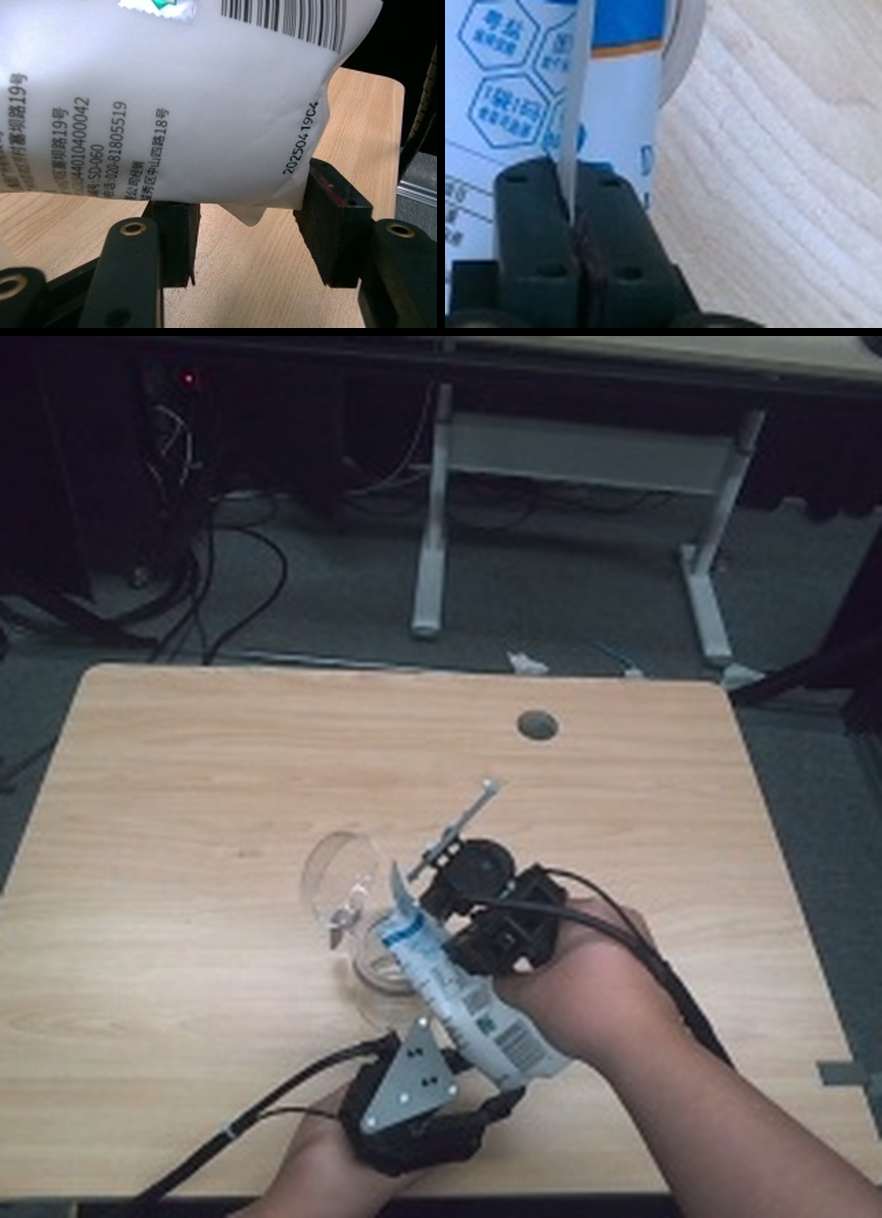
(1) Range to pixel 798,93? Reply in plain English.
Solution: About 281 mm from the camera.
(2) camera to pixel 545,255 distance pls
Reply in plain English.
Solution: Its depth is about 85 mm.
(3) What's the depth of pixel 673,14 in this frame? Reply in plain English.
Solution: Close to 175 mm.
(4) Camera distance of pixel 487,278? Reply in plain English.
Solution: Close to 91 mm.
(5) Give me the range from the camera to pixel 694,140. Reply in plain English.
Solution: That's 270 mm.
(6) Can you measure pixel 545,255 to pixel 798,93? Reply in plain English.
Solution: Best guess: 208 mm.
(7) What's the distance from my viewpoint to pixel 724,133? Reply in plain English.
Solution: Roughly 273 mm.
